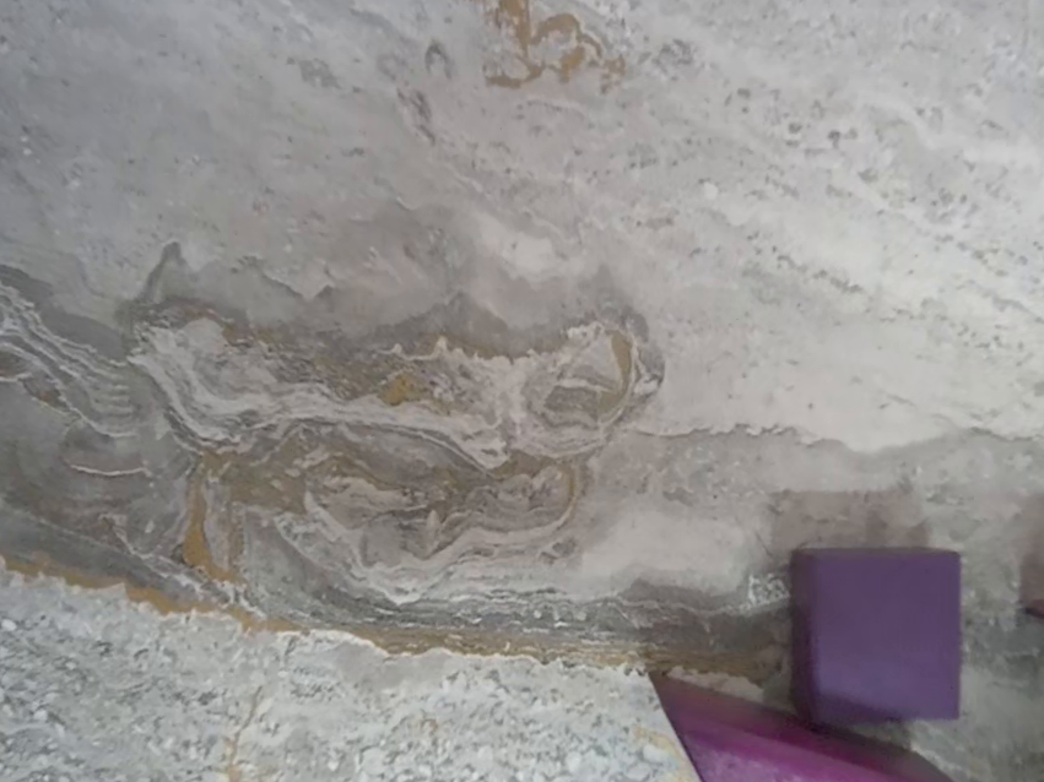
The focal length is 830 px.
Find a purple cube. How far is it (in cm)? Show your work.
Location: (875, 599)
Edges: (875, 550), (878, 721)
Span in the image = √((878 − 875)² + (721 − 550)²) = 171 px
Real span ≈ 3.0 cm
Distance from the camera = focal length × real span ÷ span in the image = 830 × 3.0 ÷ 171 = 14.6 cm
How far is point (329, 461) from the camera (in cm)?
16.3
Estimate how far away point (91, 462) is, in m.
0.16
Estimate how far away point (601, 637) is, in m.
0.17
